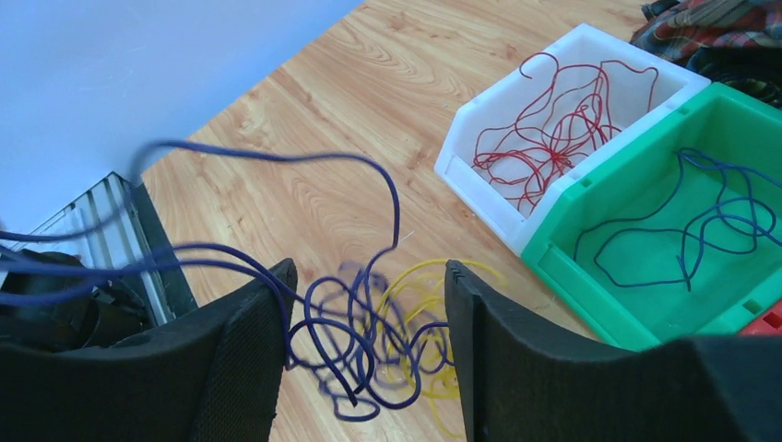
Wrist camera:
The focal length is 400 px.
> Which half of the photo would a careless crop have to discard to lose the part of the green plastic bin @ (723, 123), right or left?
right
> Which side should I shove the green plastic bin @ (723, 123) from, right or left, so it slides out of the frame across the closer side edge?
left
